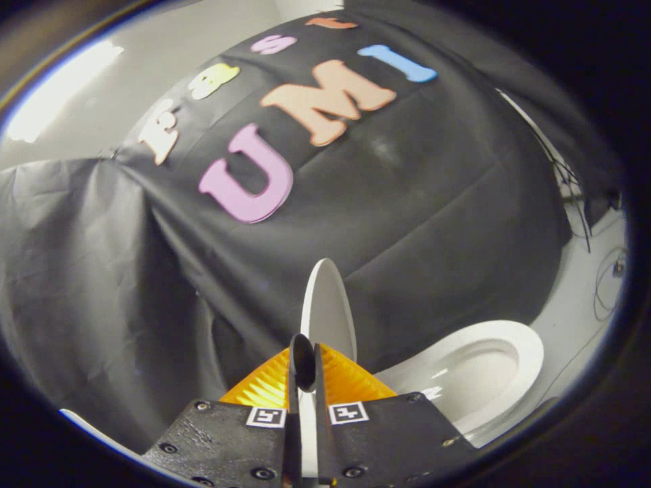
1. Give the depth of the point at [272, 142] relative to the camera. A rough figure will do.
Maybe 57 cm.
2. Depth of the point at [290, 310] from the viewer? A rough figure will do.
The point at [290, 310] sits about 60 cm away.
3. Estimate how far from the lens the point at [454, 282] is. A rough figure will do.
The depth is 53 cm.
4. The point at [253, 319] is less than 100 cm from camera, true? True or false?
True.
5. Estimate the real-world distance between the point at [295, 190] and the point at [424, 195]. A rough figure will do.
Close to 35 cm.
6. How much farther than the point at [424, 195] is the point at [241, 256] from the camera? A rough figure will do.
11 cm, approximately.
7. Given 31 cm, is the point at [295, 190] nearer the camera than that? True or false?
False.
